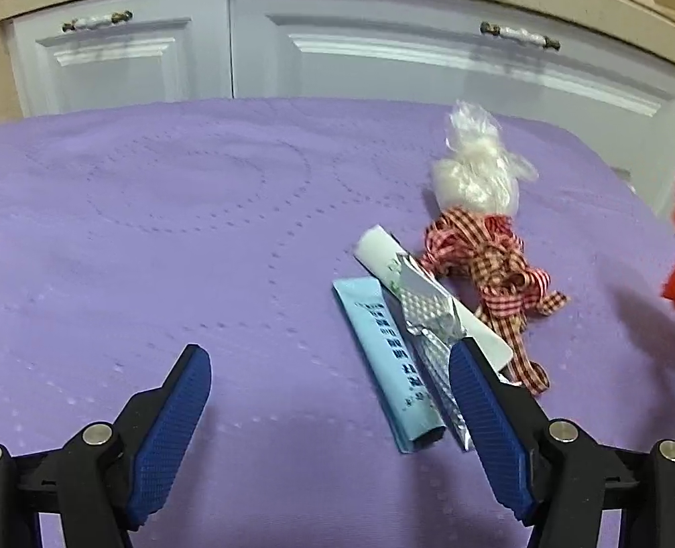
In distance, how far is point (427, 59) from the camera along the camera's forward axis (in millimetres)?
497

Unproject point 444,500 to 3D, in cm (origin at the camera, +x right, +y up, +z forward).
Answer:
(3.8, -8.2, 12.8)

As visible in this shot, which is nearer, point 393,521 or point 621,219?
point 393,521

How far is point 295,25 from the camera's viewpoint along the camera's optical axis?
47.3cm

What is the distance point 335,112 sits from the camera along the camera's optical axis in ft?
1.154

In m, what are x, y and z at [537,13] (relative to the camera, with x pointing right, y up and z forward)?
(0.274, 0.345, 0.424)

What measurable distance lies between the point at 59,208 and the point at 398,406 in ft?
0.801

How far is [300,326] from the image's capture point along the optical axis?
18.2 centimetres

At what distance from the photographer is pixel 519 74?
1.634ft

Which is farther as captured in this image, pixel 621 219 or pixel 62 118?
pixel 62 118

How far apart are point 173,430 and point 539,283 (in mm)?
149

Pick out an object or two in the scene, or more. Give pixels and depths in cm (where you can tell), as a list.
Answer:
- silver foil wrapper (427, 325): 16.4 cm
- white tube (381, 252): 20.2 cm
- light blue packet (387, 366): 15.5 cm
- clear plastic bag (478, 178)
- red checked ribbon (491, 272): 17.6 cm

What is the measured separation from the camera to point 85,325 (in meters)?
0.168

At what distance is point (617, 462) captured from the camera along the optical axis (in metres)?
0.069

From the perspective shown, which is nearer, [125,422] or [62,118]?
[125,422]

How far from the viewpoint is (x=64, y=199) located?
0.779ft

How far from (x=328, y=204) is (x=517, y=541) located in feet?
0.677

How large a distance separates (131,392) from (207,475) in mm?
48
